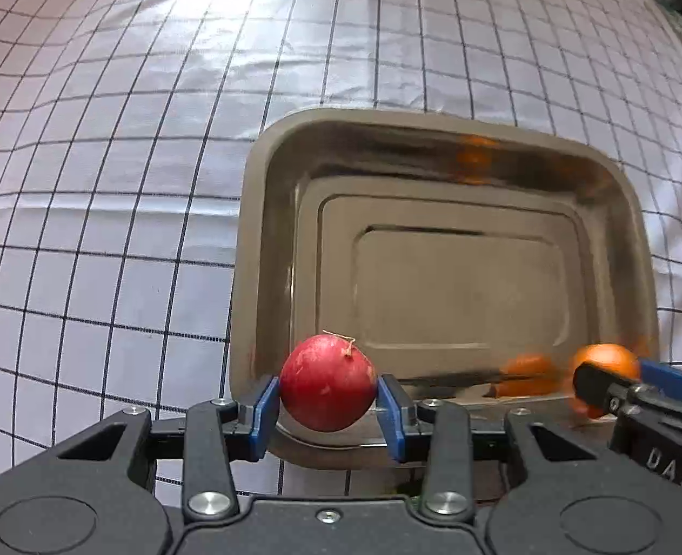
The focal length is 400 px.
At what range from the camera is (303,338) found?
0.694ft

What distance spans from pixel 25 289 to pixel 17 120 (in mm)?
159

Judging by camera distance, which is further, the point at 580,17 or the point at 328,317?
the point at 580,17

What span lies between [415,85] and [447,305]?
160mm

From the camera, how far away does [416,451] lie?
0.10 meters

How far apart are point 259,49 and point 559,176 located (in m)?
0.23

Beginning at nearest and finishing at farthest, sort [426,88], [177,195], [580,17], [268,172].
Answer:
[268,172]
[177,195]
[426,88]
[580,17]

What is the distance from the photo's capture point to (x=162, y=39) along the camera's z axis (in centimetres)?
26.2

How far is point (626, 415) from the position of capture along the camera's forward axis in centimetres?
10.7

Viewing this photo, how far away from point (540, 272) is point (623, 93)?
0.803 ft

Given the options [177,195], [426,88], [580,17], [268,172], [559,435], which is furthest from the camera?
[580,17]

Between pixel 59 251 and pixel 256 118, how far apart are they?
15.6cm

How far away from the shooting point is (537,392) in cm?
21.7

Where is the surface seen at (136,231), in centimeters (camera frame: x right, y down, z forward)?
(-12.3, -2.9, 22.1)

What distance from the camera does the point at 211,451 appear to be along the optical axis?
0.08 meters

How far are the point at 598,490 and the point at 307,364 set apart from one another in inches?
4.28

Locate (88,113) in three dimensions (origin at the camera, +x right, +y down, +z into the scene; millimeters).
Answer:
(-187, -124, 240)

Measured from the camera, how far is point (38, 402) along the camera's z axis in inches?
7.40

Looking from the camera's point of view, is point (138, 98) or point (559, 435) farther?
point (138, 98)

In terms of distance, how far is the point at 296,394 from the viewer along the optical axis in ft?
0.47

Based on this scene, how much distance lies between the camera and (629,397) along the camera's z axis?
122 mm

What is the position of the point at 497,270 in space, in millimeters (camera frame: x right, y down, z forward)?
(96, -5, 234)

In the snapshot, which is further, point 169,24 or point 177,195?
point 169,24
